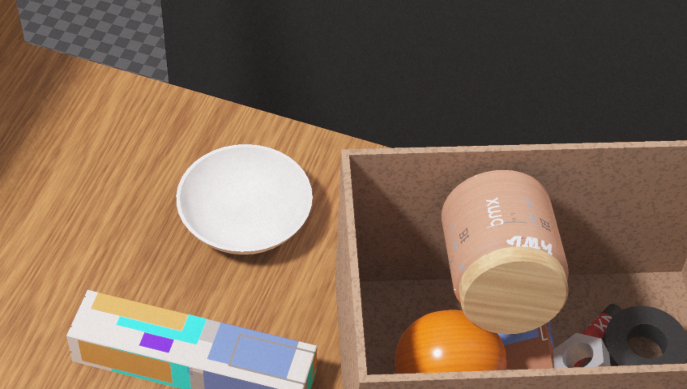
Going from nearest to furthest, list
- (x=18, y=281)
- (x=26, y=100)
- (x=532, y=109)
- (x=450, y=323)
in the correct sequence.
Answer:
(x=450, y=323), (x=18, y=281), (x=26, y=100), (x=532, y=109)

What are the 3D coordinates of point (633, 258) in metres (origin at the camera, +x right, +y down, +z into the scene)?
(0.243, 0.053, 1.175)

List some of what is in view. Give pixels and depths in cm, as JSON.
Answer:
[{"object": "box", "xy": [185, 348], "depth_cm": 109.0}]

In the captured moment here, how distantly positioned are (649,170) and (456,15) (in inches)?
21.82

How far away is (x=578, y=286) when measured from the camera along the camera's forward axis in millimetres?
1182

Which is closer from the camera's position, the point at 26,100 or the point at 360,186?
the point at 360,186

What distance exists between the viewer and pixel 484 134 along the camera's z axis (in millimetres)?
1730

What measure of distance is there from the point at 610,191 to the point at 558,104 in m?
0.557

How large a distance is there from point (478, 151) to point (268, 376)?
0.234 m

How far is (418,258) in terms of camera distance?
115.6 cm

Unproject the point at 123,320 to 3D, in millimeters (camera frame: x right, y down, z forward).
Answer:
(-173, 99, 1104)

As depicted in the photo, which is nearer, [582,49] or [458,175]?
[458,175]

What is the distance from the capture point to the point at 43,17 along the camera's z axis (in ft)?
7.952

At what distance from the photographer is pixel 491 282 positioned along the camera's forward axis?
3.276 feet

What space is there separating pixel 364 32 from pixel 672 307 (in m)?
0.623

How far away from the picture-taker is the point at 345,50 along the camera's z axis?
170.1 centimetres

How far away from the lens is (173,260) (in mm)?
1189

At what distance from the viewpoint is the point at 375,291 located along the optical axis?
1.173 m
